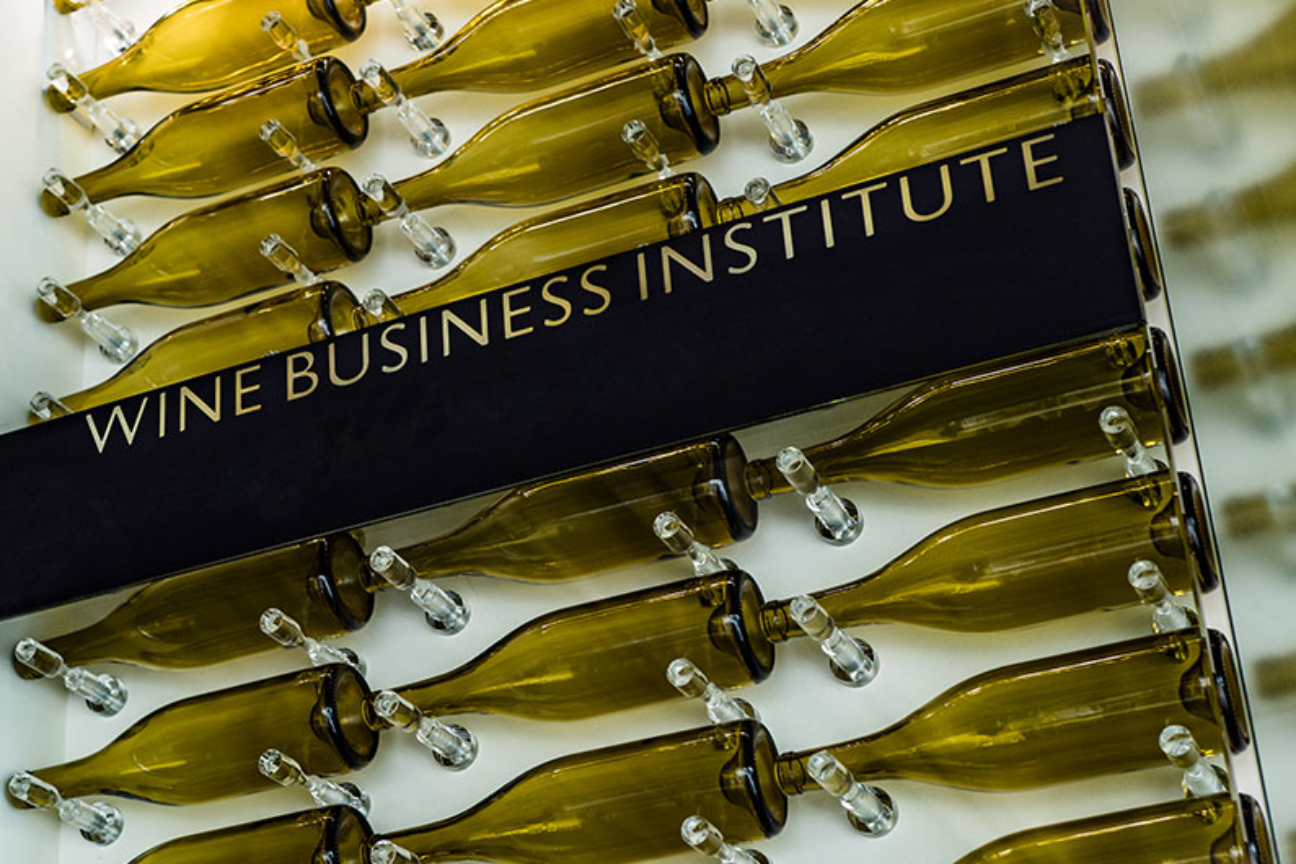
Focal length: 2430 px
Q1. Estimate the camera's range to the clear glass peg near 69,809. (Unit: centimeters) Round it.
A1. 170 cm

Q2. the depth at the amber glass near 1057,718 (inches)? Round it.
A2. 58 in

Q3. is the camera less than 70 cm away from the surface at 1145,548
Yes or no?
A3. no

